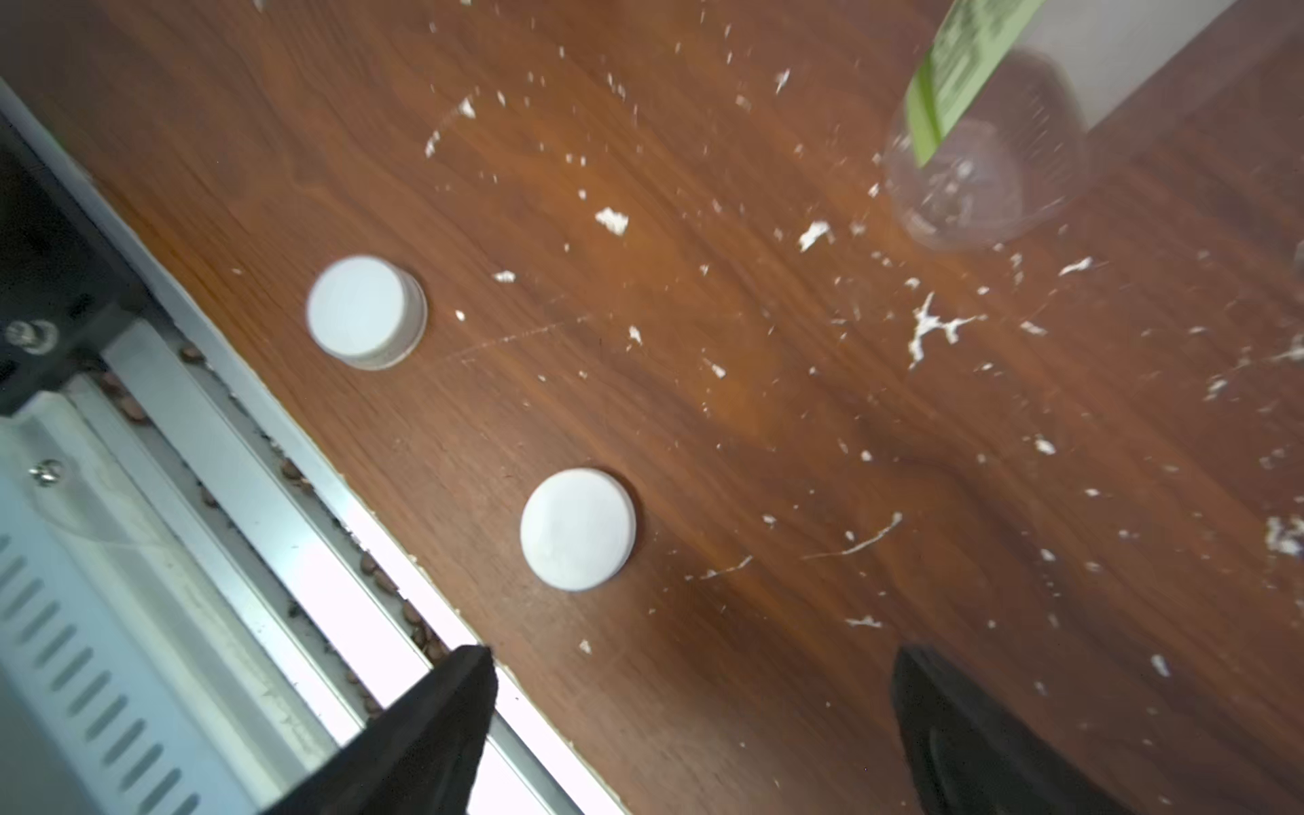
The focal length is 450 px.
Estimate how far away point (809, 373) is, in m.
0.188
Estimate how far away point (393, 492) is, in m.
0.181
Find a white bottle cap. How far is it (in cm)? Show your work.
Pixel: (577, 519)
Edge pixels: (520, 525), (634, 534)
Apparent size = sqrt((634 - 520)**2 + (534 - 525)**2) = 114 px
Actual size ~ 4.2 cm
Distance from the camera = focal length * actual size / apparent size = 450 * 4.2 / 114 = 16.6 cm
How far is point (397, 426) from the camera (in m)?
0.186
